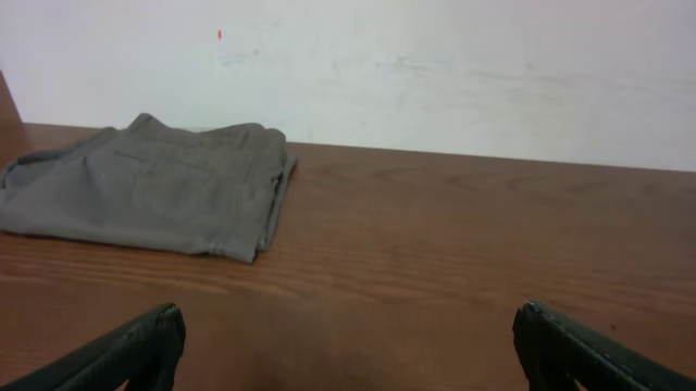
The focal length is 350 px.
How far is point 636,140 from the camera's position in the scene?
602 mm

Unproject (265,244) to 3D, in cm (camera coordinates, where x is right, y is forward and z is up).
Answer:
(-8.8, 36.8, -5.0)

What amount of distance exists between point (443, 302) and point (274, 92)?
407 millimetres

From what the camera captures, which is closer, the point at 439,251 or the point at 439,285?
the point at 439,285

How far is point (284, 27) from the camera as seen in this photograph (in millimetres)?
509

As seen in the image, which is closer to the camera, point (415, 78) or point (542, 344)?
point (542, 344)

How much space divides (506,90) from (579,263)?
0.29 metres

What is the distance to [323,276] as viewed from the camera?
0.34 m

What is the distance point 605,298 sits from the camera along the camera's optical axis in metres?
0.35

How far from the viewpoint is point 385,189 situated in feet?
1.63

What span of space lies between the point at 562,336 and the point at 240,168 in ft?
1.39

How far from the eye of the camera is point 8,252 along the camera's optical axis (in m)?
0.34

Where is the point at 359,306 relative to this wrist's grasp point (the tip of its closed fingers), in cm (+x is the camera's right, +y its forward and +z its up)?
(0.9, 21.9, -6.5)

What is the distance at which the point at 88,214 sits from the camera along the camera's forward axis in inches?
14.00

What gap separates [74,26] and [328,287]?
538 millimetres

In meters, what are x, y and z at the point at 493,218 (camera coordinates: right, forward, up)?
(0.184, 0.455, -0.029)

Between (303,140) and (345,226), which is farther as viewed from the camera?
(303,140)

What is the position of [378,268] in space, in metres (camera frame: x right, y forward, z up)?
(0.029, 0.358, -0.073)

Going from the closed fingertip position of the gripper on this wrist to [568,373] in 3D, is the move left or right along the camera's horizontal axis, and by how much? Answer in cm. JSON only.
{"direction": "right", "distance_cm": 4.8}

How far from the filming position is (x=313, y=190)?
0.48 m

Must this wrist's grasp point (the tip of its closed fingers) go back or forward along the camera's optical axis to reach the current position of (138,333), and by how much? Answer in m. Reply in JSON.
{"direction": "back", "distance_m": 0.020}

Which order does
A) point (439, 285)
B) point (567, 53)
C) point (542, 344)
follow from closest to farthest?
point (542, 344) < point (439, 285) < point (567, 53)

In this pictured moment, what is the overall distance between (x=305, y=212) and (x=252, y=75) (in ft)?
0.83

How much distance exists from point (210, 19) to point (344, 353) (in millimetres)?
482

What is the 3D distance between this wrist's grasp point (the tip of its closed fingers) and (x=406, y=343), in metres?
0.21

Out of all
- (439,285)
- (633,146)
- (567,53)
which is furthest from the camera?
(633,146)

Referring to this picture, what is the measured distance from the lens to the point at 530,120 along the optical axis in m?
0.58
